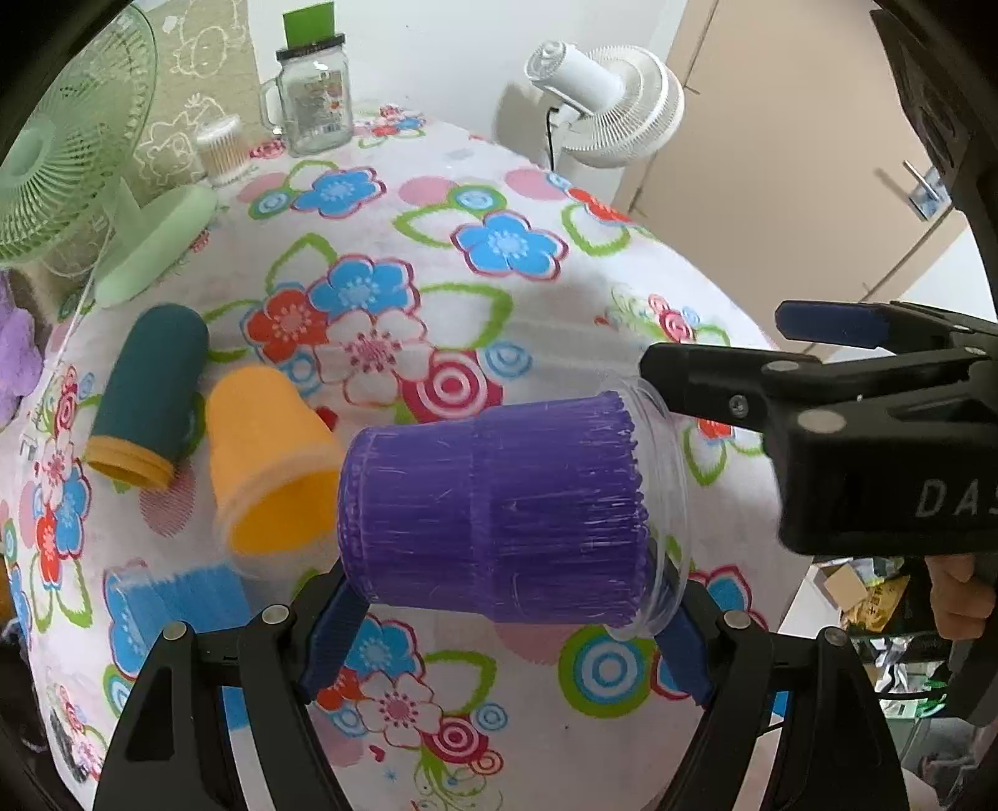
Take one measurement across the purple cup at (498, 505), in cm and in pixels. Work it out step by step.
Real size ≈ 5.3 cm
Edge pixels: (494, 407), (504, 623)
Apparent size = √((504 - 494)² + (623 - 407)²) = 216 px
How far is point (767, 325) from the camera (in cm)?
100.3
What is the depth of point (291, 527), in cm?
16.0
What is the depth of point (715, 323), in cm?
25.8
